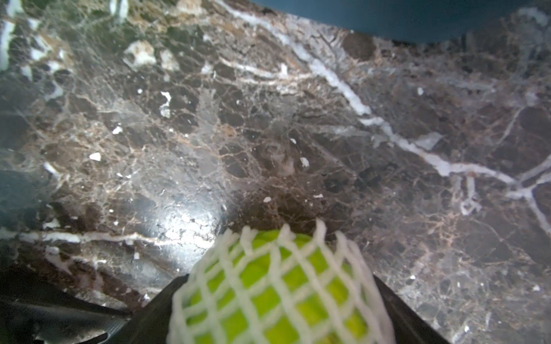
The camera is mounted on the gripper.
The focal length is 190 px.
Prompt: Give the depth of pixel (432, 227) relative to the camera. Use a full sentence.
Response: Along the camera's viewing axis, pixel (432, 227) is 11.1 centimeters out.

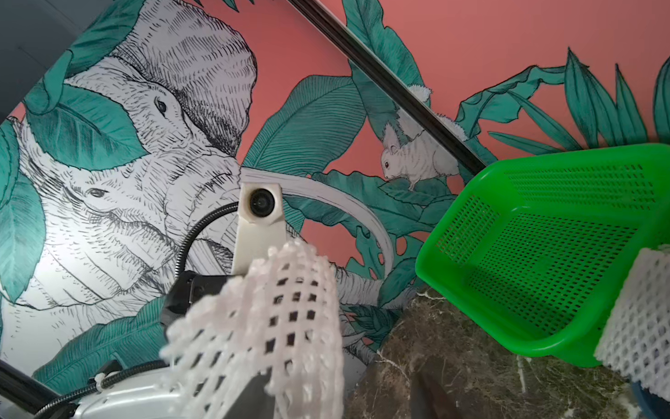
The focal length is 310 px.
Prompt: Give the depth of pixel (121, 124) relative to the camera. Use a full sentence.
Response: Along the camera's viewing axis, pixel (121, 124) is 66.5 centimeters out.

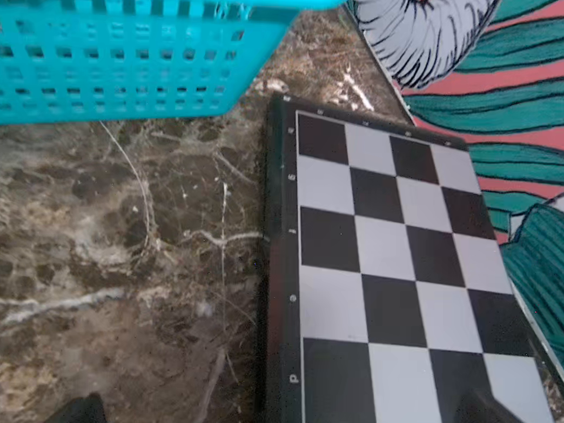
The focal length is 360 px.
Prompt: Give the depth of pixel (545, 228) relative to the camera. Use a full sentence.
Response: Along the camera's viewing axis, pixel (545, 228) is 29.5 centimeters out.

